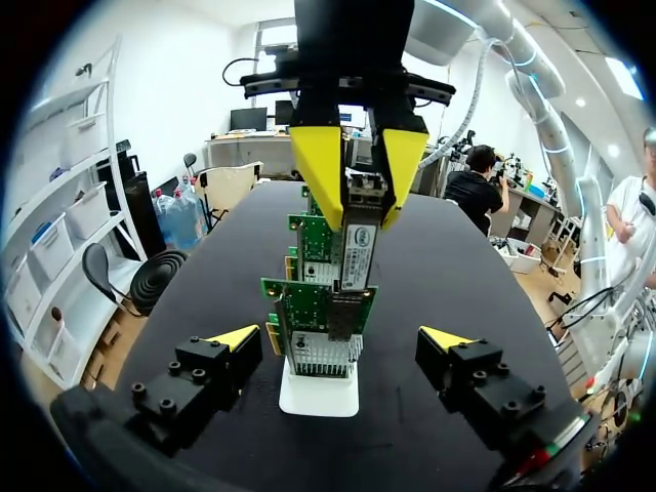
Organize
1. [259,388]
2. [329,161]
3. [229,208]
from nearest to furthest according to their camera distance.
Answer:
1. [329,161]
2. [259,388]
3. [229,208]

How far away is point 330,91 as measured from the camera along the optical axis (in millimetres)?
100

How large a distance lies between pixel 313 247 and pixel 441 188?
2.784m

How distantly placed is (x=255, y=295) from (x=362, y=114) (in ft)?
9.245

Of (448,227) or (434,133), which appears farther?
(434,133)

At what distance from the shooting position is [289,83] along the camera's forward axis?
0.105 metres

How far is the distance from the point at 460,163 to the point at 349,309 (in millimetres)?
2507

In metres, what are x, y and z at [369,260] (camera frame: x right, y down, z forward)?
(0.013, 0.004, 0.091)

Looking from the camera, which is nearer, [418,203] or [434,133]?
[418,203]

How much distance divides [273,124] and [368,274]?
3.255 metres

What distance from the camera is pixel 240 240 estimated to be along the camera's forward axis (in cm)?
39.5

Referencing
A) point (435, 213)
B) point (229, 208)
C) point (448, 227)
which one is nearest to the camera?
point (448, 227)

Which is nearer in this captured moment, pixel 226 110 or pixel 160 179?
pixel 160 179

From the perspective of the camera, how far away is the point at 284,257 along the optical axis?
14.40 inches

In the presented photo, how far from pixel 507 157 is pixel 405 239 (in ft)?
11.627

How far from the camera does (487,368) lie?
0.060 metres

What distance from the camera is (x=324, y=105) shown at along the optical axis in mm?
92

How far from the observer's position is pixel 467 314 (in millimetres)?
288

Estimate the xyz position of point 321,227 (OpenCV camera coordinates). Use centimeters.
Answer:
(-1.4, -2.0, 18.2)

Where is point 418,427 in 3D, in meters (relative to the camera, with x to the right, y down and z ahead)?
(0.084, 0.184, 0.155)

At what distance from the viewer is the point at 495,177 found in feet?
4.573

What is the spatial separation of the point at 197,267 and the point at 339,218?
346mm

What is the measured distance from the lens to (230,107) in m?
2.401
